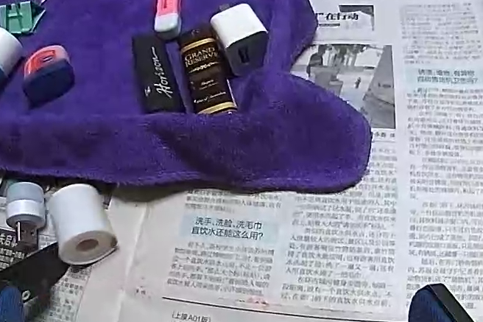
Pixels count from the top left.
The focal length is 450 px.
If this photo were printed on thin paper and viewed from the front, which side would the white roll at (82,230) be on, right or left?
left
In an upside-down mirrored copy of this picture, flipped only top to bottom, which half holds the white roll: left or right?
left
